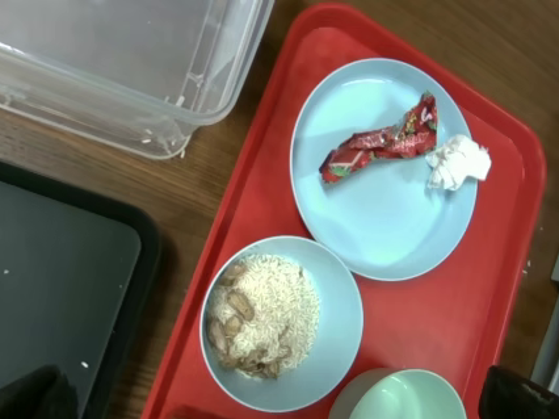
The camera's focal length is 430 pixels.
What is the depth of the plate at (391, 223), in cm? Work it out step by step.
Actual size ≈ 18.4 cm
Edges: (368, 59), (397, 280)
Size in the image = √((397 - 368)² + (280 - 59)²) = 223 px
Distance = focal length · actual size / size in the image = 430 · 18.4 / 223 = 35.5 cm
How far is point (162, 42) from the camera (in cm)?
30.8
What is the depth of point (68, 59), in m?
0.286
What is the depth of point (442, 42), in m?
0.405
